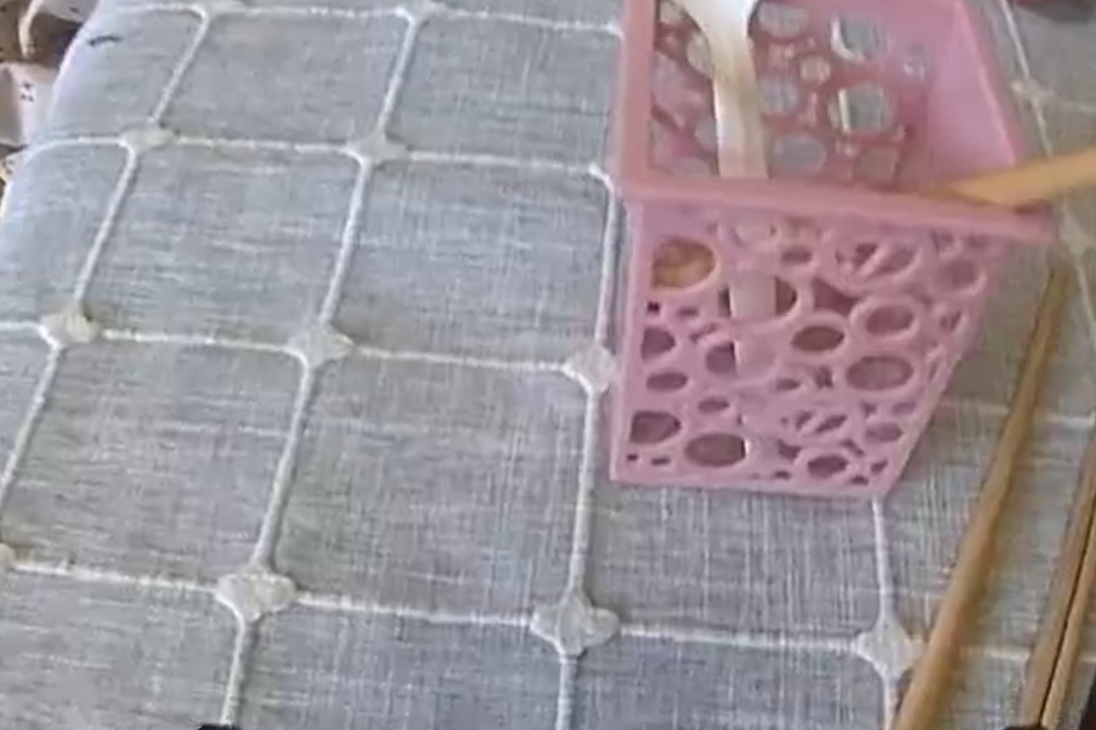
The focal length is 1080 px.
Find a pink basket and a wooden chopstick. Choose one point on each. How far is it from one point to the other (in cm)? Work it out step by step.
Pink basket: at (883, 102), depth ≈ 23.2 cm
Wooden chopstick: at (922, 708), depth ≈ 22.3 cm
Offset across the image ≈ 13.6 cm
Depth offset = 23.2 - 22.3 = 0.9 cm
Straight-line distance = √(offset across the image² + depth offset²) = √(13.6² + 0.9²) = 13.6 cm
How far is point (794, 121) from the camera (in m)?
0.238
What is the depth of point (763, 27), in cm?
21.8
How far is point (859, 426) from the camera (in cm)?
22.9
